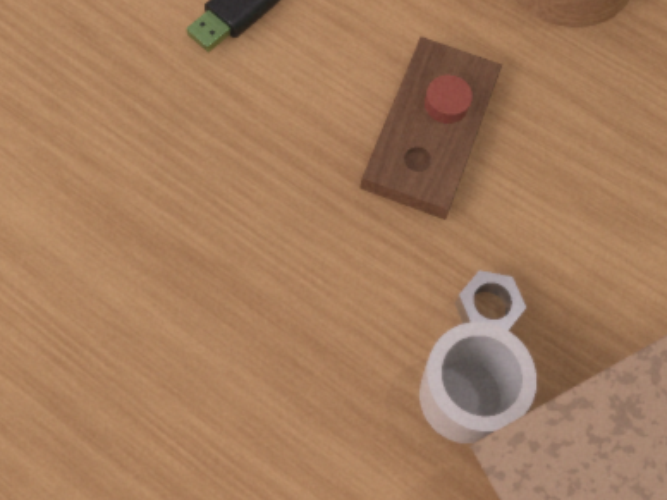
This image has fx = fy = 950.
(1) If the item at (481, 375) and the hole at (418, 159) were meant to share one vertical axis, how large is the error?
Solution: 82 millimeters
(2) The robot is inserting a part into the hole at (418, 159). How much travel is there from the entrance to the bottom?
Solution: 4 millimeters
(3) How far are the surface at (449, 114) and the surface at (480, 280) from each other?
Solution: 60 millimeters
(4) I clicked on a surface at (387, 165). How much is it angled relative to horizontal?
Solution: 0°
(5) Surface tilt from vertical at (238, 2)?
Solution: 89°
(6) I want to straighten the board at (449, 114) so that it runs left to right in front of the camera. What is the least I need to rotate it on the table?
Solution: 69°
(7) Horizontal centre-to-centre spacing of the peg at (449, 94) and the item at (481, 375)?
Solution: 103 millimeters
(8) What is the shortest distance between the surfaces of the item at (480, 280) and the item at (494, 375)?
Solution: 5 millimeters
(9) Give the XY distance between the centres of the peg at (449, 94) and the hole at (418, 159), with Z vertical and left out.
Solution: 25 millimeters
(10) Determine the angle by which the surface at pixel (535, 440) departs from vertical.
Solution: 76°
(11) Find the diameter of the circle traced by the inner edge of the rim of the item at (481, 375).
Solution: 24 millimeters
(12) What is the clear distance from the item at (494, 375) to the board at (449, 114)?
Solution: 46 millimeters
